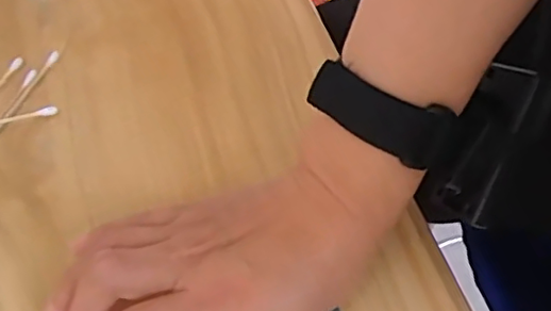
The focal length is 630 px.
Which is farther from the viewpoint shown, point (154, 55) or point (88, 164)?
point (154, 55)

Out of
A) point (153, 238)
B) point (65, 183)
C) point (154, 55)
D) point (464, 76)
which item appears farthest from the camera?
point (154, 55)

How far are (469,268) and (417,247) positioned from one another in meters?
0.125

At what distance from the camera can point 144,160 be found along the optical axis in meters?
0.336

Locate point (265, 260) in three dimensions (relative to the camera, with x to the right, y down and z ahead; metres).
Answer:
(-0.004, 0.044, 0.265)

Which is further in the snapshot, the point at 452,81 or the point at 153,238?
the point at 153,238

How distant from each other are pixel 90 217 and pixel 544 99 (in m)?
0.221

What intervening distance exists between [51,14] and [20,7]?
2.1cm

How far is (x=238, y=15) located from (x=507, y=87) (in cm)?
19.0

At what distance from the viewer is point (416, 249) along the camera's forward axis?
1.008 feet

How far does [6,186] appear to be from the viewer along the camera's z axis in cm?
33.8

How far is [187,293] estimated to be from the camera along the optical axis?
26.0 cm

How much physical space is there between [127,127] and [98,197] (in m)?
0.046

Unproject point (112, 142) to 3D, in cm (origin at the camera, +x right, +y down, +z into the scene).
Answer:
(-9.1, -0.7, 34.7)

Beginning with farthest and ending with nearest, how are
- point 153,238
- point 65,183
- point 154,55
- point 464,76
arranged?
1. point 154,55
2. point 65,183
3. point 153,238
4. point 464,76

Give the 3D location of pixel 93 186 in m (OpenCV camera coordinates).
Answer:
(-0.096, 0.017, 0.330)

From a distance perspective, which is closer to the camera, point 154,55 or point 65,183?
point 65,183

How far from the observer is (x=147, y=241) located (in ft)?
0.906

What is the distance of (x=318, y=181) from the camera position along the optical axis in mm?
282

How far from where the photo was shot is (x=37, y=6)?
0.406 metres

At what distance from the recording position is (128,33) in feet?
1.281

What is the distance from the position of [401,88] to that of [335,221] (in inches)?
2.49

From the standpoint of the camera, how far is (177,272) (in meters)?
0.264
